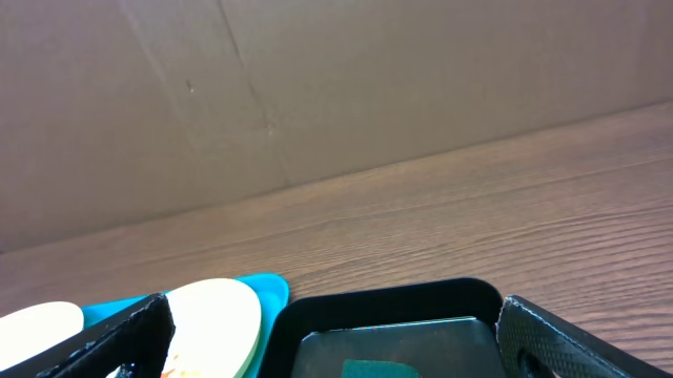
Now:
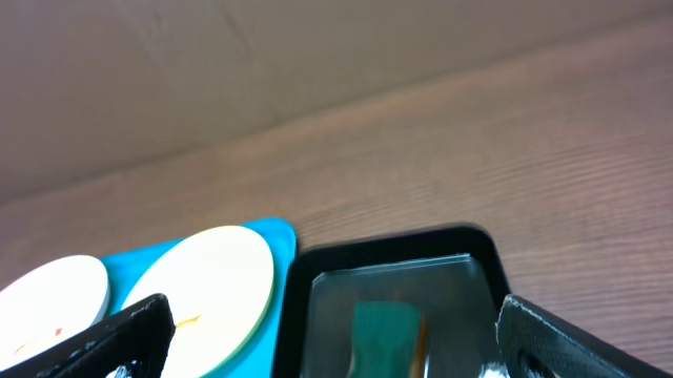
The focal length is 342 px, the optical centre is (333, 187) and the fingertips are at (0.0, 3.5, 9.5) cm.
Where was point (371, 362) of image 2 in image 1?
out of view
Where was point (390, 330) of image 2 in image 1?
out of view
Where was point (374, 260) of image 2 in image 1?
[371, 320]
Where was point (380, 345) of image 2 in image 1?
out of view
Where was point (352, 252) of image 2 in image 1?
[348, 306]
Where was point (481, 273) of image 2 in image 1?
[489, 336]
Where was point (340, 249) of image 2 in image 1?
[334, 300]
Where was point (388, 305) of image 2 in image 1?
[382, 364]
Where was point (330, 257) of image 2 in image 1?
[323, 311]
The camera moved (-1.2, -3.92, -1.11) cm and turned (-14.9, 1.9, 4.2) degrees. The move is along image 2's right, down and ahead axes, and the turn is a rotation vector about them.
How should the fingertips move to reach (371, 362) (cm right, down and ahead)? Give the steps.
Same point in image 1: out of view, so can't triangulate
Estimated depth ≈ 25.4 cm
Right of the camera = (x − centre x) × depth / focal length = (371 − 333) × 25.4 / 342 = 2.8 cm
Down from the camera = (y − centre y) × depth / focal length = (362 − 187) × 25.4 / 342 = 13.0 cm
From the fingertips = (right, down, depth) − fingertips = (2.8, 13.0, 25.4) − (0.0, 3.5, 9.5) = (2.8, 9.5, 15.9) cm
Between the fingers? no
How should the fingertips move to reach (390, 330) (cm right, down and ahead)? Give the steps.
Same point in image 1: out of view, so can't triangulate
Estimated depth ≈ 26.5 cm
Right of the camera = (x − centre x) × depth / focal length = (390 − 333) × 26.5 / 342 = 4.4 cm
Down from the camera = (y − centre y) × depth / focal length = (330 − 187) × 26.5 / 342 = 11.1 cm
From the fingertips = (right, down, depth) − fingertips = (4.4, 11.1, 26.5) − (0.0, 3.5, 9.5) = (4.4, 7.6, 17.0) cm
Between the fingers? no
